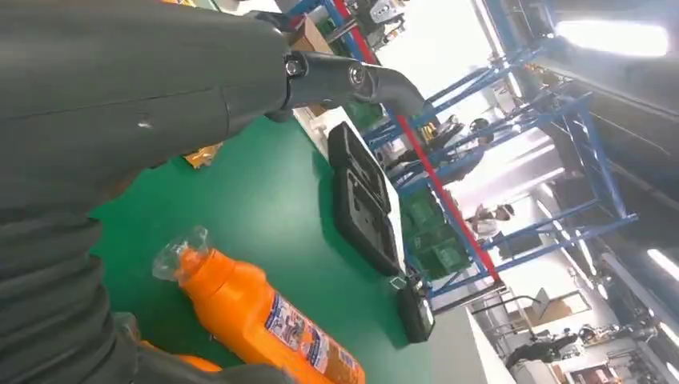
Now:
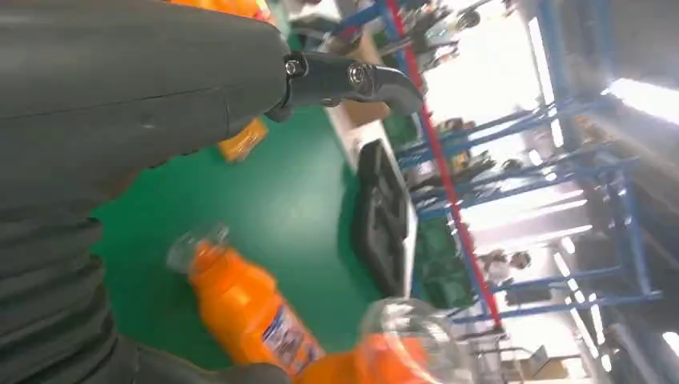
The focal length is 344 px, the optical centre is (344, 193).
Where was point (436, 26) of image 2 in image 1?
[379, 4]
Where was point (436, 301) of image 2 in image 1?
[434, 269]
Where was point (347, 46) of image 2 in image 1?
[295, 35]
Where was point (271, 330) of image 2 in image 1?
[273, 317]
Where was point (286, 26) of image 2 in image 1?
hidden
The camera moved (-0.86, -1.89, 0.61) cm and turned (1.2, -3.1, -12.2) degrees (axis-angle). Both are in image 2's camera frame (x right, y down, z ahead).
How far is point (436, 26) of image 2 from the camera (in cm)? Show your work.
Same point in image 1: (379, 4)
Lens distortion: small
Without the rotation = (379, 4) rotated by (-1.2, 3.1, 12.2) degrees = (436, 25)
Parallax in y = 25 - 26 = -1 px, too small to triangulate
Estimated depth ~ 325.5 cm
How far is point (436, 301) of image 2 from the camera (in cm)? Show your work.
Same point in image 1: (434, 269)
Lens distortion: small
Without the rotation = (434, 269) rotated by (-1.2, 3.1, 12.2) degrees = (435, 297)
Parallax in y = 297 - 301 = -4 px, too small to triangulate
Estimated depth ~ 258.9 cm
